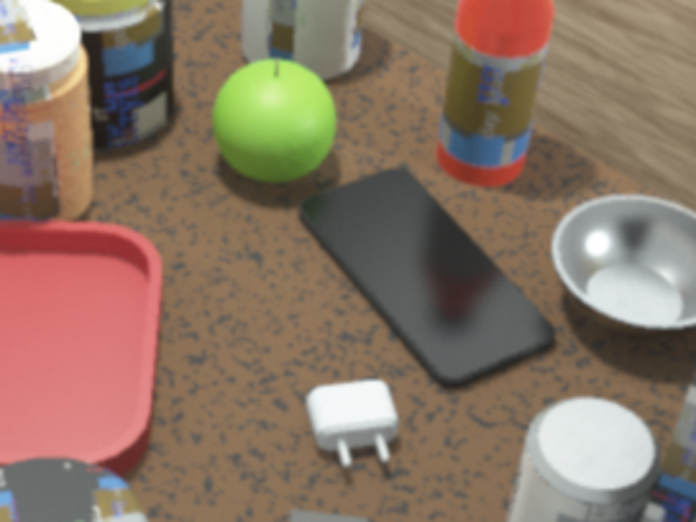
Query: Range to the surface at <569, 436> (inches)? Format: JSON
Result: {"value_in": 24.0}
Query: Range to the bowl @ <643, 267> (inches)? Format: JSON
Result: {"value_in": 34.3}
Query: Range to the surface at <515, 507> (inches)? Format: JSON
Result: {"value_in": 24.8}
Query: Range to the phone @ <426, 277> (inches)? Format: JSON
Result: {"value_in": 33.3}
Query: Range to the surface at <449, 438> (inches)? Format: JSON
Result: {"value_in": 30.6}
